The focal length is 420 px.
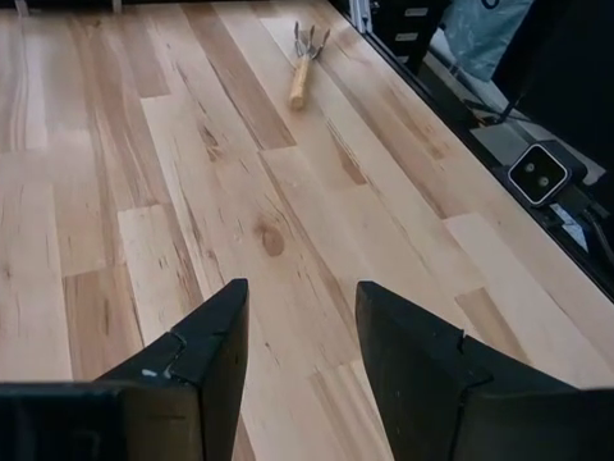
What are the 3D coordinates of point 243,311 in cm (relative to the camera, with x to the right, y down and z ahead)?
(-1.3, 1.7, 8.3)

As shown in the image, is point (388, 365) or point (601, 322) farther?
point (601, 322)

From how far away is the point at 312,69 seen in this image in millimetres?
506

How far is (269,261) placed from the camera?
31.5 cm

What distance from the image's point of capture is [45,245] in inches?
11.13

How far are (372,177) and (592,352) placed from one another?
8.71 inches

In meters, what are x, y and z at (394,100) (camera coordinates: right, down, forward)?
(0.102, -0.153, 0.499)

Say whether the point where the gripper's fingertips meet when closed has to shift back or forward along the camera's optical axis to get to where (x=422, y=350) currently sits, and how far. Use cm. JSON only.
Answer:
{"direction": "back", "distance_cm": 3.9}

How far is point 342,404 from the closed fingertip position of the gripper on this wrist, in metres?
0.17

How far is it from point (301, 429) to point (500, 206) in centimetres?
28.9

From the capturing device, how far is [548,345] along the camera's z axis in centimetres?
32.0

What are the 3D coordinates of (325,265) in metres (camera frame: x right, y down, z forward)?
(0.014, 0.027, 0.324)

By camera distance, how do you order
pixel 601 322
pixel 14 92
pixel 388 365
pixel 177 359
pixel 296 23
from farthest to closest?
pixel 296 23, pixel 14 92, pixel 601 322, pixel 388 365, pixel 177 359

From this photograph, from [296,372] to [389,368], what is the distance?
19.2 centimetres

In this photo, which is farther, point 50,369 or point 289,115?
point 289,115

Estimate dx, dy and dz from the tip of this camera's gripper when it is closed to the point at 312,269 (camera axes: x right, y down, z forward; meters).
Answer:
(0.003, 0.010, 0.210)

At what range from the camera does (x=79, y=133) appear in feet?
1.18

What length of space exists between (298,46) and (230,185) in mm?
270

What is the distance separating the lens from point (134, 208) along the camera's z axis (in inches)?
12.61

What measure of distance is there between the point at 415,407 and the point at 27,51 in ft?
1.71

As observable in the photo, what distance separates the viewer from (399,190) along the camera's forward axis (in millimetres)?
398

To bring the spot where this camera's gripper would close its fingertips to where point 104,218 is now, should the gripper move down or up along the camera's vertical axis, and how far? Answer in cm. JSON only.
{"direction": "up", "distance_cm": 2.9}

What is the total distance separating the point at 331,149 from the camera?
416 millimetres

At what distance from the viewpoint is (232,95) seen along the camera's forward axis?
44.2 centimetres

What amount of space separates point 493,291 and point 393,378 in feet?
0.95

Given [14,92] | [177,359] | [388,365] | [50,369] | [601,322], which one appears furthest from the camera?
[14,92]

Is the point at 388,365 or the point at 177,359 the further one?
the point at 388,365
